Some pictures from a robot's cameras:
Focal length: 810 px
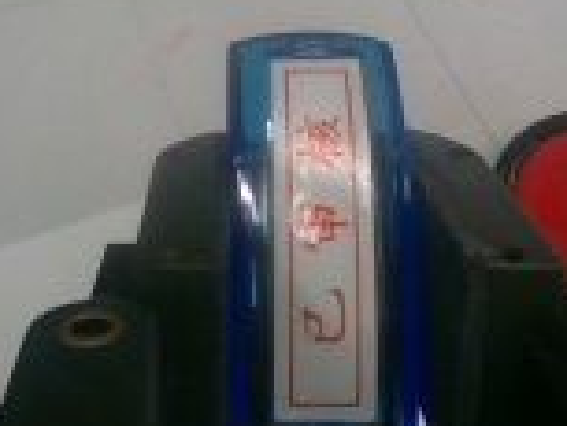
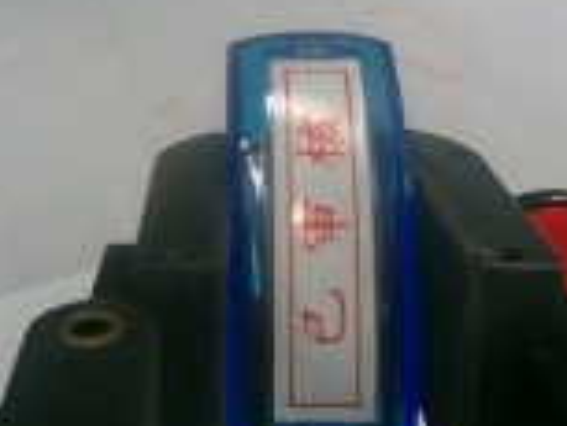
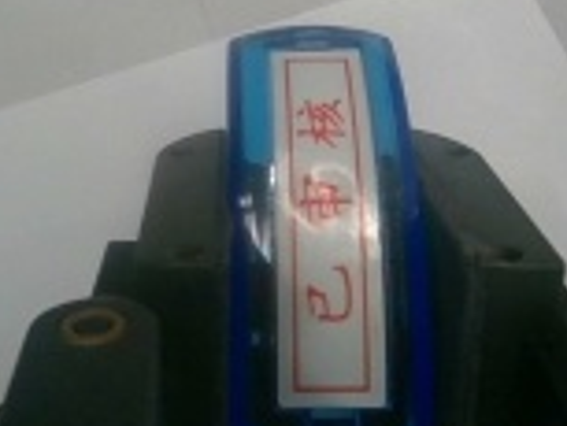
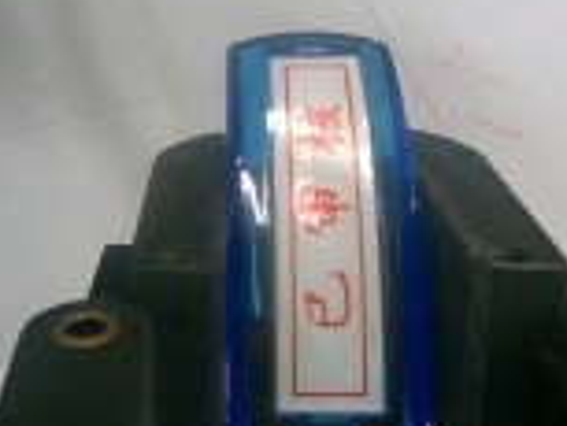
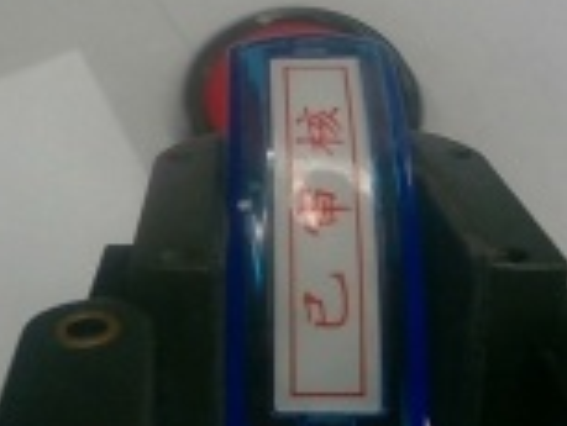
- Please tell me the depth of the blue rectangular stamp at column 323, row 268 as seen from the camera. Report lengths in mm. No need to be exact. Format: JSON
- {"result_mm": 83}
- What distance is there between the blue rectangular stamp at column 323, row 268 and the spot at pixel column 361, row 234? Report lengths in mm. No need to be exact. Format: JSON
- {"result_mm": 5}
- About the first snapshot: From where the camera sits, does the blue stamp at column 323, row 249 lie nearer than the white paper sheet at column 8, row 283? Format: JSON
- {"result": true}
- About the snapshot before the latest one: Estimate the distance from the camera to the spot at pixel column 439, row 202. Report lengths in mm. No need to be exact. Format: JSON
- {"result_mm": 86}
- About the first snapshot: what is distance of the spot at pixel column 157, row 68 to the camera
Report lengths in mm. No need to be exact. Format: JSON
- {"result_mm": 279}
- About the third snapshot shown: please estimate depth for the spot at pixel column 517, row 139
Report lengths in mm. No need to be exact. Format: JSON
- {"result_mm": 143}
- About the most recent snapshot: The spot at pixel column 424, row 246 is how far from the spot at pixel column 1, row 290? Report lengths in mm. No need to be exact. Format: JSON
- {"result_mm": 152}
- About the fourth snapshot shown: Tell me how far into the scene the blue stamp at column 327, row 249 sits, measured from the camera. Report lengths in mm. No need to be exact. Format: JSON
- {"result_mm": 84}
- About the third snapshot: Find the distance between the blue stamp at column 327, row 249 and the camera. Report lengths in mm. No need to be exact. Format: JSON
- {"result_mm": 83}
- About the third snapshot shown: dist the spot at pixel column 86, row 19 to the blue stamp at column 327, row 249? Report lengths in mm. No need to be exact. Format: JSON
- {"result_mm": 95}
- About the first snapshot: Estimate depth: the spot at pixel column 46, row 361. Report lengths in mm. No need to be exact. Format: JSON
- {"result_mm": 66}
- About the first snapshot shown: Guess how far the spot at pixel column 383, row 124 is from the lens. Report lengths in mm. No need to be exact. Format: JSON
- {"result_mm": 93}
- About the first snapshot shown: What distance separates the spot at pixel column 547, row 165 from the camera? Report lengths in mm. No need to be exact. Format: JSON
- {"result_mm": 241}
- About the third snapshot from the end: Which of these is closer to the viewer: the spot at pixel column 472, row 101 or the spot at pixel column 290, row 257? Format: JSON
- {"result": "spot at pixel column 290, row 257"}
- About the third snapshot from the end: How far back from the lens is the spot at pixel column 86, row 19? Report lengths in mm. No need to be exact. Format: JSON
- {"result_mm": 156}
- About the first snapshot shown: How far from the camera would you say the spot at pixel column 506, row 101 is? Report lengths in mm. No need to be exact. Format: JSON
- {"result_mm": 266}
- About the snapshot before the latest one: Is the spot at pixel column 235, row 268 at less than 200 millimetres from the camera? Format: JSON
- {"result": true}
